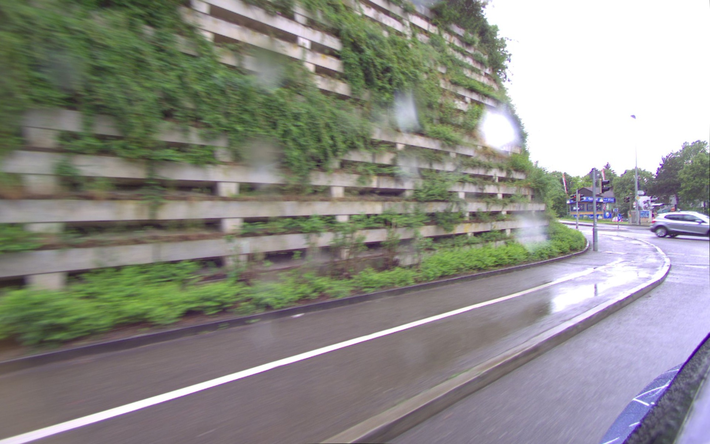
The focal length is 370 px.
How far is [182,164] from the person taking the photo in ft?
18.7

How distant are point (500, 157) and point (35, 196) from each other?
13.2 m

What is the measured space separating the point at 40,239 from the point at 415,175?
740 cm

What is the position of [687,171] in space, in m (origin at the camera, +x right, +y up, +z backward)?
(69.23, 9.15, -75.32)

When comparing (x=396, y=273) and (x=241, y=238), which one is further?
(x=396, y=273)

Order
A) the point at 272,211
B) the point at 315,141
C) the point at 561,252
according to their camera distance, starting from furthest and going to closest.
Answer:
the point at 561,252, the point at 315,141, the point at 272,211

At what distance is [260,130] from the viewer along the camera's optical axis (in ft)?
21.2

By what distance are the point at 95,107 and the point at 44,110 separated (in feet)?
2.51

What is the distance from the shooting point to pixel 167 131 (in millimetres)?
5696

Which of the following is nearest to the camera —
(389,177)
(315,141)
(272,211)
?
(272,211)

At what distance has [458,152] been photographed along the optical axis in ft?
36.6

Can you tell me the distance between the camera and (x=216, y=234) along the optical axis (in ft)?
19.1

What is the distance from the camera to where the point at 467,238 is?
10439mm

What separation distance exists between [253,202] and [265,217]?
1.24 ft

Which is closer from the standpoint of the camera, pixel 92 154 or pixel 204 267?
pixel 92 154

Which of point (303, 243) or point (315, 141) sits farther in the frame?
point (315, 141)

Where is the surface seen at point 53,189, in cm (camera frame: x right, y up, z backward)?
(-376, 35, -465)

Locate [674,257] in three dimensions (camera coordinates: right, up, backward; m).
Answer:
(10.90, -1.29, -12.35)

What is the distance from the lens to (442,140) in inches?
417

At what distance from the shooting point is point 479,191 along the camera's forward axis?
38.6 feet

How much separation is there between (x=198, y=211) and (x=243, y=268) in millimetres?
1096

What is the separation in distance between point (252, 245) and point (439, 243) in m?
5.32

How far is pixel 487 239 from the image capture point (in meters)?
11.0
